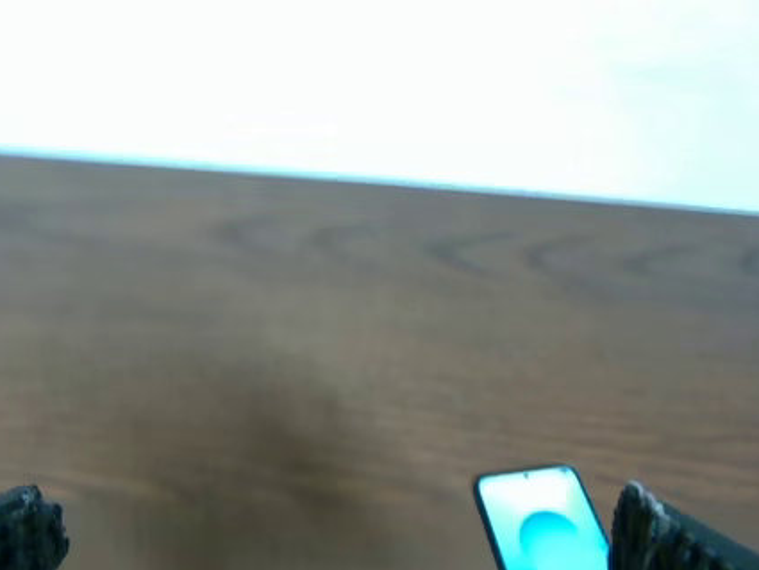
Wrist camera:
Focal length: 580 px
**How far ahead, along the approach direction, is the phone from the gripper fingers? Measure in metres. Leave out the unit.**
0.211

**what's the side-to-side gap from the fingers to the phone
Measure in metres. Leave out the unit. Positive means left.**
-0.127

